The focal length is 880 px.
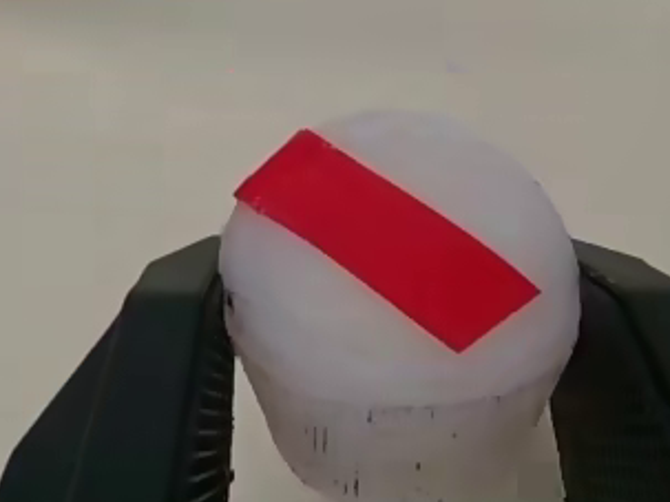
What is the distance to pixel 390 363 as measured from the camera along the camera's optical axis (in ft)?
0.240

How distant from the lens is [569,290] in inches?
3.11

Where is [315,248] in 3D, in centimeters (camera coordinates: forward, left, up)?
(7.7, 0.2, 0.0)

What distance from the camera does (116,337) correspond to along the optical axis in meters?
0.072

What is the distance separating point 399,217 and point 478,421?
0.061 ft

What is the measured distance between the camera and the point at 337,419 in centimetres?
7.6

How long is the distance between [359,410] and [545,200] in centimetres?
2.7

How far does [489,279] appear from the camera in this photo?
0.249 ft

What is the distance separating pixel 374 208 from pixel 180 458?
0.092 feet

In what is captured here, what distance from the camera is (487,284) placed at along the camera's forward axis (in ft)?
0.248

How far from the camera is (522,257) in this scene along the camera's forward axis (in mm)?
78

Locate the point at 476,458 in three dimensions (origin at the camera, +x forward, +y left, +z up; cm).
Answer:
(8.2, -1.3, -1.9)

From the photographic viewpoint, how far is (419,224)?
0.077 m

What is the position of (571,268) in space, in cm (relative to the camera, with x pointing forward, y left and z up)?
(8.1, -2.2, -0.2)

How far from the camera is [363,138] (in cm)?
8.3
